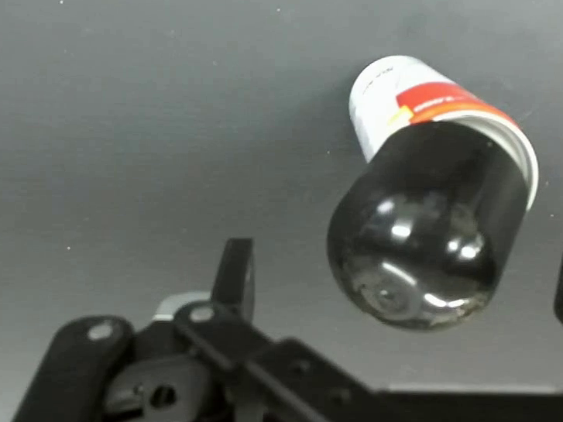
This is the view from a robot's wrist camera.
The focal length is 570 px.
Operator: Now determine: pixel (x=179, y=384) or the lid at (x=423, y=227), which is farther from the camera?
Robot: The lid at (x=423, y=227).
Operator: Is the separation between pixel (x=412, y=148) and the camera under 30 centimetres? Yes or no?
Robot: Yes.
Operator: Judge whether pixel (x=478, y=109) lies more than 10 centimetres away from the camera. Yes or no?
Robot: Yes.
